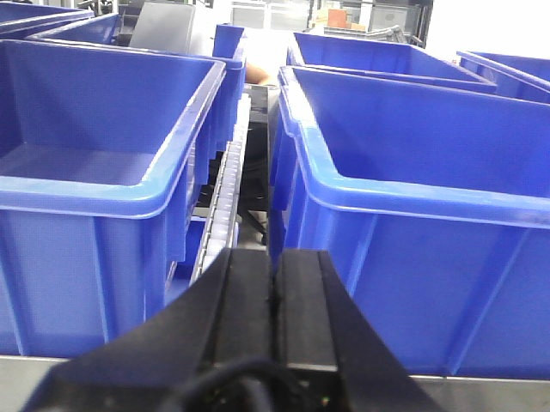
1. Next: depth of point (226, 219) minus depth of point (192, 374). In centimetres, please. Number only.
49.7
2. Could you check if point (372, 225) is closer to the camera than 60 cm? Reply YES or NO.
YES
3. In this photo, does point (253, 366) lie less than 5 cm from the point the shot was taken from? Reply YES or NO.
NO
4. Seen from the camera, which is farther off, point (436, 259) or point (318, 45)?
point (318, 45)
5. What distance separates point (377, 279) from the camera in centimetres? Number only.
29.5
6. Quick check: how far is point (436, 259) from point (226, 219) in centimetres? Number only.
32.2
7. Checking: how far is point (377, 279) from point (253, 366) in centimetres? Number only.
24.2
